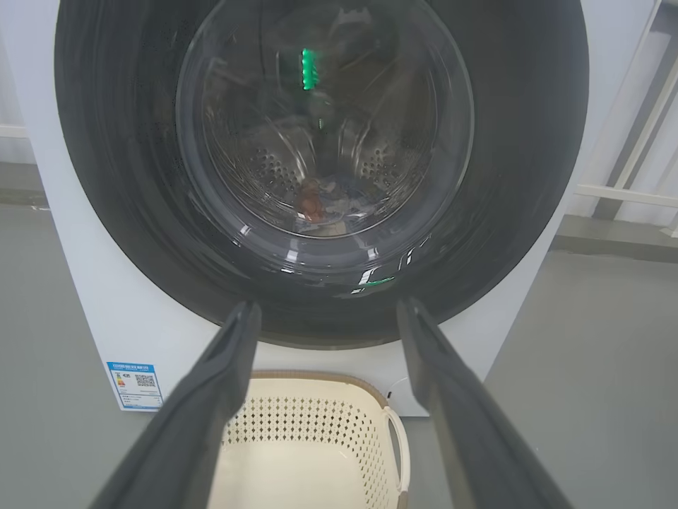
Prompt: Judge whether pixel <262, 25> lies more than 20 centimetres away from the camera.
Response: yes

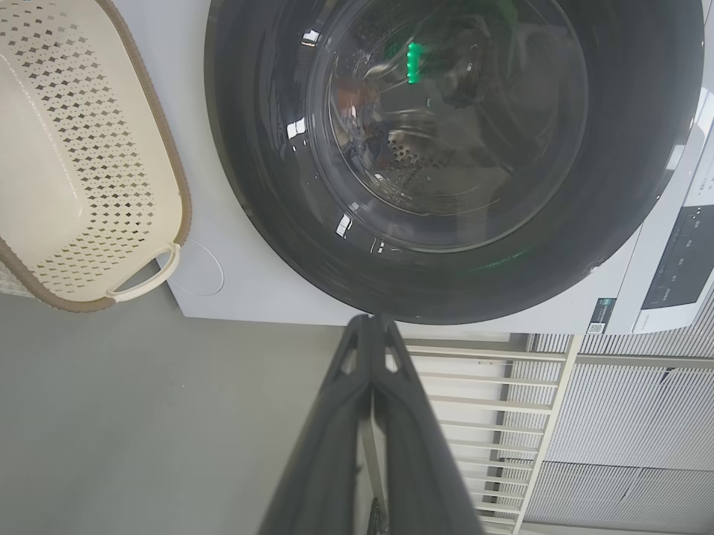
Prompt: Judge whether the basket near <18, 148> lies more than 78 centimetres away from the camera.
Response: no

